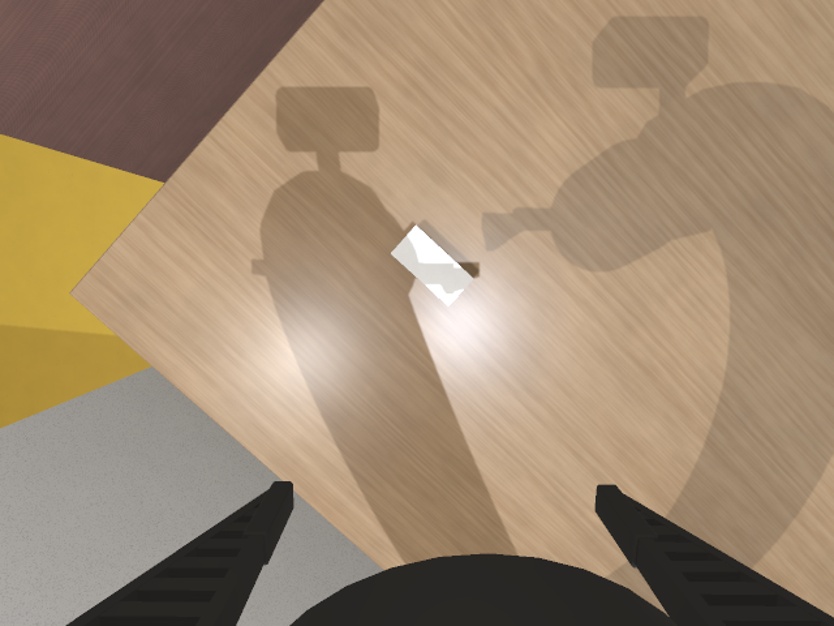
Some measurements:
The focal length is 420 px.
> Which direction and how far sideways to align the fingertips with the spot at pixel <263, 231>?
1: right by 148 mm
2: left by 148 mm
2
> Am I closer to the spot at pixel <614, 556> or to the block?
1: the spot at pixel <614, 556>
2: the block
2
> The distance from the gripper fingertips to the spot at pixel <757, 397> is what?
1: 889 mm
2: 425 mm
2
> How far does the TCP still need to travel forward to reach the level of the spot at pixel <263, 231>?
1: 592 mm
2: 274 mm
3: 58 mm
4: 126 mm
2
